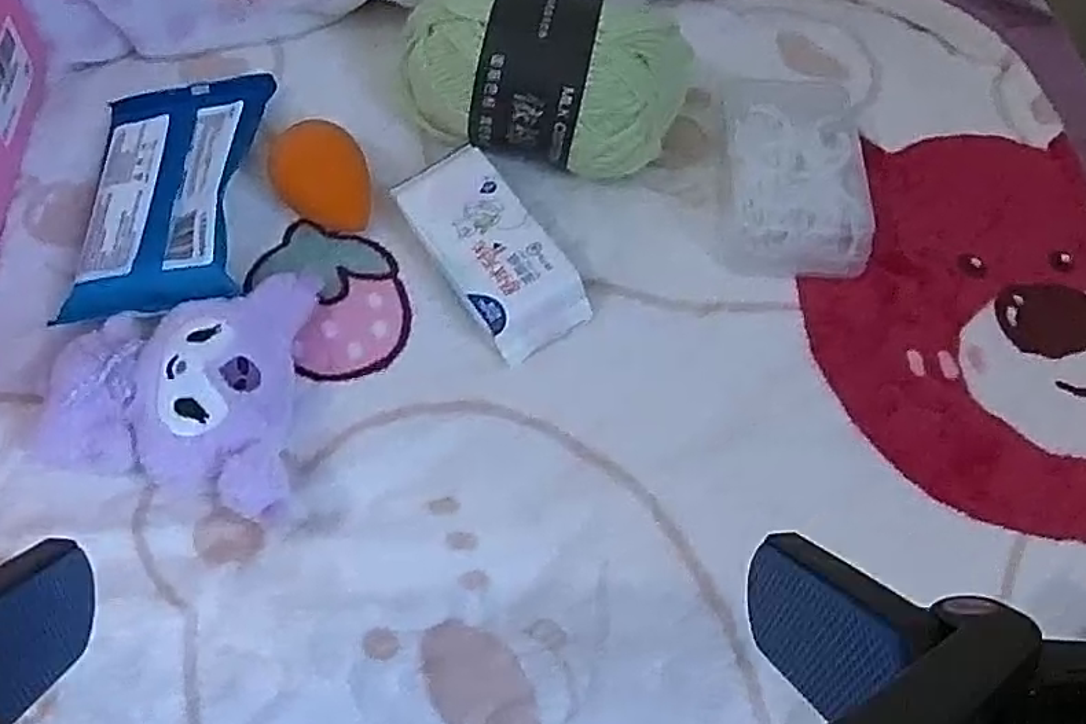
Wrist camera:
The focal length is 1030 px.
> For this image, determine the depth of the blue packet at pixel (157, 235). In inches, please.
Around 16.1 inches.
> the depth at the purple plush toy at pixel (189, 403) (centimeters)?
Somewhere near 36.1 centimeters.
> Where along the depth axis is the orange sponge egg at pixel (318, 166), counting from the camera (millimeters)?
About 413 millimeters.
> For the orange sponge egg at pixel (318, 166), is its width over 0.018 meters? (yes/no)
yes
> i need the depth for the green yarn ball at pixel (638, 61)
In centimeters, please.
It's about 39.4 centimeters away.
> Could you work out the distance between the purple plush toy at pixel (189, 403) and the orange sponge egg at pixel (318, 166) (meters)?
0.113 meters
